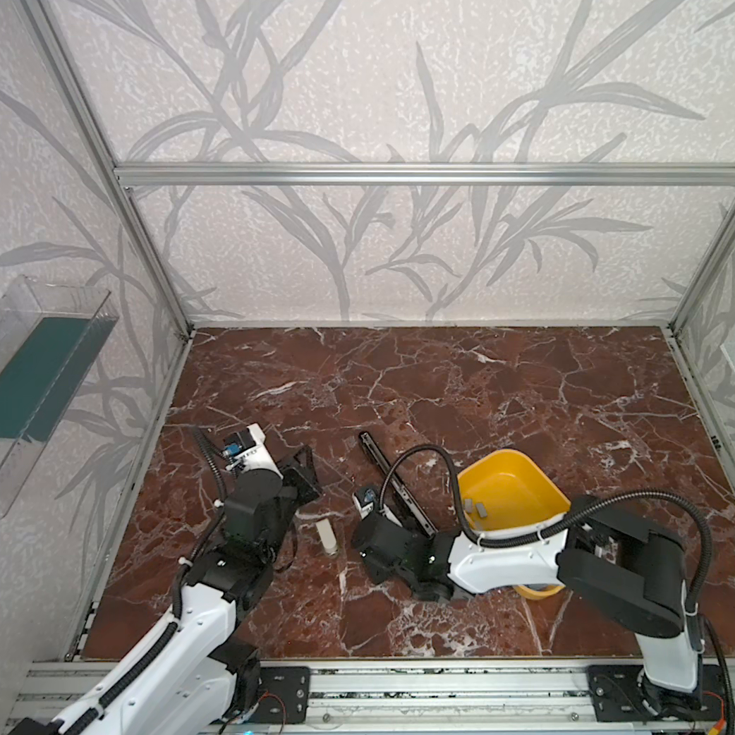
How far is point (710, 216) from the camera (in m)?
1.07
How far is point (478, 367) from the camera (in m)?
1.16
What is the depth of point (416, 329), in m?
1.24
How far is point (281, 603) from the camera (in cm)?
83.9
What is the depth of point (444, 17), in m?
0.79
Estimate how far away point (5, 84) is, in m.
0.73
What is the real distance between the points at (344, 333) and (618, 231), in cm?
64.0
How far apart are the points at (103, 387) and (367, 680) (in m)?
0.70
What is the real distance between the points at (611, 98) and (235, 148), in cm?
66.6
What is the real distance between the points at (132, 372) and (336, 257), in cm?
48.8
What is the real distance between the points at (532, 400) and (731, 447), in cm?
42.3
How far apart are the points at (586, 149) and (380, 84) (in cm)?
39.1
